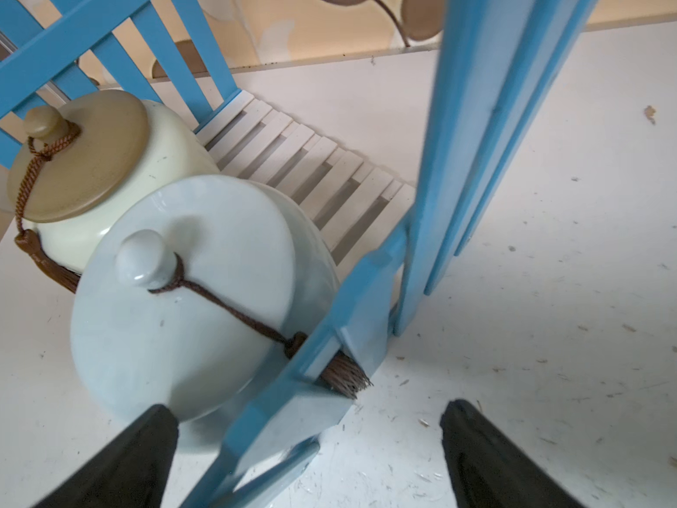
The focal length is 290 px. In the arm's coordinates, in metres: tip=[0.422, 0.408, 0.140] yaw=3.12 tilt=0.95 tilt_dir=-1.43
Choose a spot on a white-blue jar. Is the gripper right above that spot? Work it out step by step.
White-blue jar: pixel (196, 298)
Going straight down, the gripper lands at: (345, 418)
Error right in the image ≈ -0.044 m
Error up in the image ≈ 0.040 m
Image right, in the arm's axes = (cos(yaw), sin(yaw)) = (cos(3.12), sin(3.12)) = (-1.000, 0.022)
Image up, in the arm's axes = (-sin(yaw), cos(yaw)) = (-0.022, -1.000)
Move = error right × image right + error up × image up = -0.044 × (-1.000, 0.022) + 0.040 × (-0.022, -1.000) = (0.043, -0.041) m
New position = tip + move = (0.422, 0.408) + (0.043, -0.041) = (0.465, 0.367) m
Distance to move = √(0.043² + (-0.041)²) = 0.059 m
Lined up (within 0.02 m)? 0.059 ≥ 0.02, so no
